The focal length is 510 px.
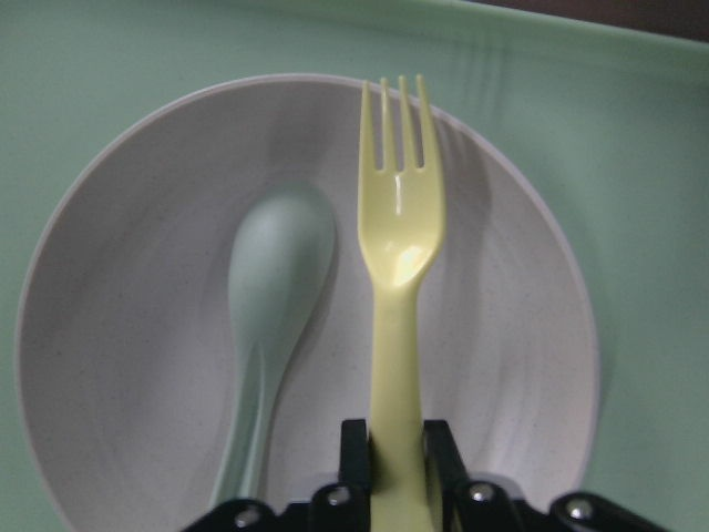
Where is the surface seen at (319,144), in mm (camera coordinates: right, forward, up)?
(-13, 183, 44)

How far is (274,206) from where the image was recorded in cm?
18.1

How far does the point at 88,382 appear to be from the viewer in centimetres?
19.2

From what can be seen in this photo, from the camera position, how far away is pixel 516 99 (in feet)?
0.610

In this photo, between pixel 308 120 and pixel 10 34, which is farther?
pixel 10 34

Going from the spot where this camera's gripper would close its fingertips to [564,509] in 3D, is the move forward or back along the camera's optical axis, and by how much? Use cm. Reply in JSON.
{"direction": "back", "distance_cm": 5.5}

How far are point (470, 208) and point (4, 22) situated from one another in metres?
0.199

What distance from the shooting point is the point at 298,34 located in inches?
7.61

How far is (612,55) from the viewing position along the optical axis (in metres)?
0.180

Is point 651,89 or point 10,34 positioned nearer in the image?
point 651,89

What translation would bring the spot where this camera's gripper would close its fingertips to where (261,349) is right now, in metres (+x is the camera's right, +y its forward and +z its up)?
(-0.045, 0.022, 0.029)

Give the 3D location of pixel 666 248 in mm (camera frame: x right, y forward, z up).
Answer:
(110, 182, 7)

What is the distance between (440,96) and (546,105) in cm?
3.8

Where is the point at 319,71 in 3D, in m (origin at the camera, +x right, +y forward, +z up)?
(-0.014, 0.193, 0.074)

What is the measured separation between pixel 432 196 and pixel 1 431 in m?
0.199

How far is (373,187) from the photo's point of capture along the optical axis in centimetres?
16.9

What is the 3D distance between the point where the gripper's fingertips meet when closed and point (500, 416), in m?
0.047

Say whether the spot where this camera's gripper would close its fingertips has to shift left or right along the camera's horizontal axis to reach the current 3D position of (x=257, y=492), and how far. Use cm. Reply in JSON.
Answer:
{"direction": "left", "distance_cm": 5.0}

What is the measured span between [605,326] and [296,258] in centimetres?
11.4

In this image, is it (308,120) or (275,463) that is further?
(275,463)

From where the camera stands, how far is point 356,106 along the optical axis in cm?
16.9

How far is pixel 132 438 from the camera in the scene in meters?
0.199

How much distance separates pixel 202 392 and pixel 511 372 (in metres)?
0.116

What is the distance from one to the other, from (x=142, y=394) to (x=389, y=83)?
0.150 metres

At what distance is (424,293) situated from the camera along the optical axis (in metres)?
0.187
